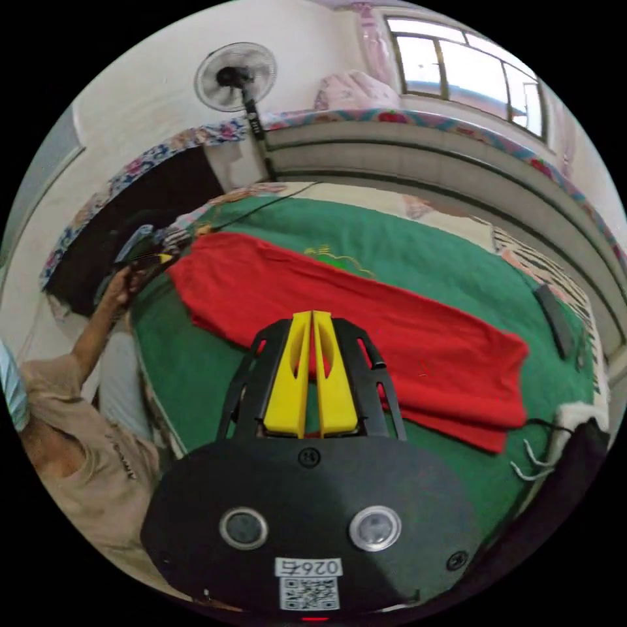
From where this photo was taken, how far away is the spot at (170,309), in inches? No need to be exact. ~18 inches
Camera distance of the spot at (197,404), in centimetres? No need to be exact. ~30 centimetres
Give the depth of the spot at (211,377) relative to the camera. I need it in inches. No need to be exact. ~13 inches
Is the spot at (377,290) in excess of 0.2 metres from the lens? Yep
